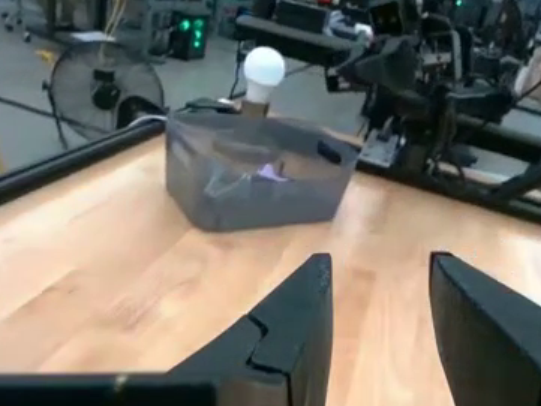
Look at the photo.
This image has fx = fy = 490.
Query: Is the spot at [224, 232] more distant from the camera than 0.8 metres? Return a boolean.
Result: False
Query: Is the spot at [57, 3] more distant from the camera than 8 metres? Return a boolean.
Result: False
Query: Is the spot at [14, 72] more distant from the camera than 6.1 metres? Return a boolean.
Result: False
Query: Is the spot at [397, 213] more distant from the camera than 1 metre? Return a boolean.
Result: False
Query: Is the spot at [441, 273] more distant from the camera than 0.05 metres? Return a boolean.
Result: True
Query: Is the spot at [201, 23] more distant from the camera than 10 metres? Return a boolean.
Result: False
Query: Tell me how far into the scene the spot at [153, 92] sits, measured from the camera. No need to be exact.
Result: It's 2.6 metres away.
